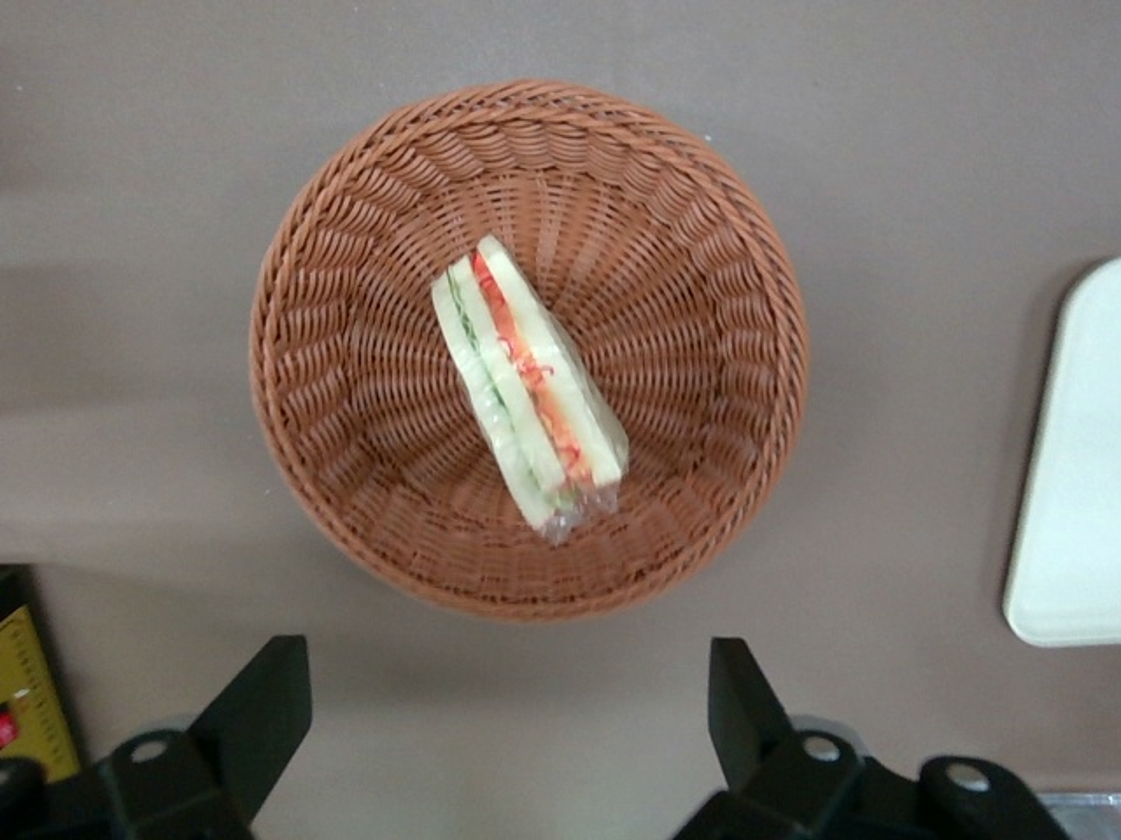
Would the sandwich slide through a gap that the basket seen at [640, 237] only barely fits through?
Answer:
yes
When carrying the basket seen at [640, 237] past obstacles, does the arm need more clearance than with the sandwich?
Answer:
yes
